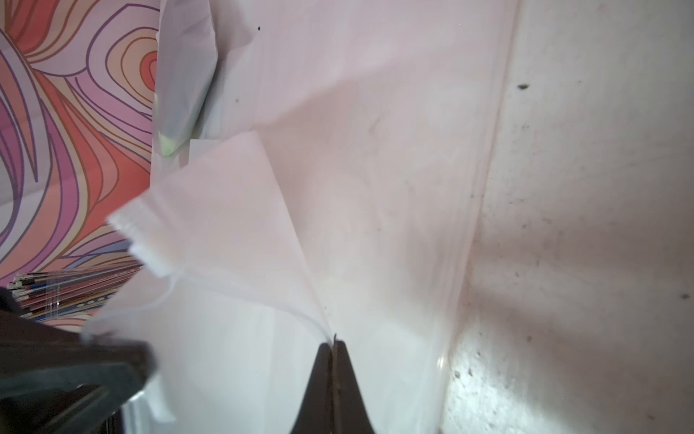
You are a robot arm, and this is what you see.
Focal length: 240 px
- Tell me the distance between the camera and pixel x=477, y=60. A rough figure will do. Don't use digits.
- One hundred six millimetres.
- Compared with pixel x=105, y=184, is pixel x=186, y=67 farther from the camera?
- No.
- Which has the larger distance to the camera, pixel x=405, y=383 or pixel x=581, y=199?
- Pixel x=405, y=383.
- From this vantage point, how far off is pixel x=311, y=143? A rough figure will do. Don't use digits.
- One hundred seventy-seven millimetres.
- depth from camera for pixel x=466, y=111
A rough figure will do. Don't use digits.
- One hundred eight millimetres.
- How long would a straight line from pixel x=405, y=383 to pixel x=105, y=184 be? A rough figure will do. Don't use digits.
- Seven hundred one millimetres.
